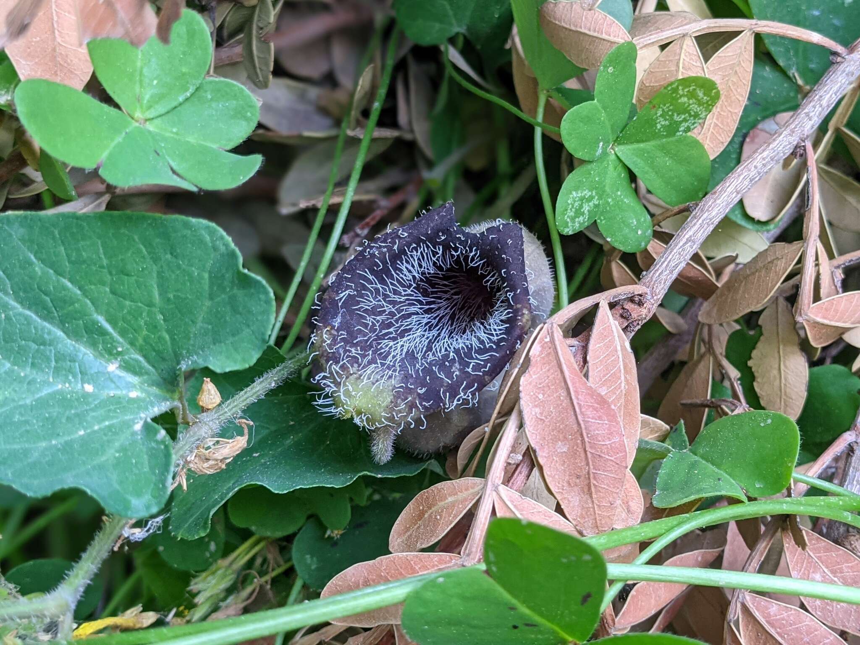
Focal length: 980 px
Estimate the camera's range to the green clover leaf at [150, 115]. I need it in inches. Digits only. 5.1
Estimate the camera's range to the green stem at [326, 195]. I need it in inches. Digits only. 6.8
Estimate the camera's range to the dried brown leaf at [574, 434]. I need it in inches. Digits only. 4.9
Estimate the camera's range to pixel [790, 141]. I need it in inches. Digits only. 5.7
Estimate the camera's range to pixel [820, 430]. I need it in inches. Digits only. 6.1
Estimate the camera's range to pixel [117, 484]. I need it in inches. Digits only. 4.7
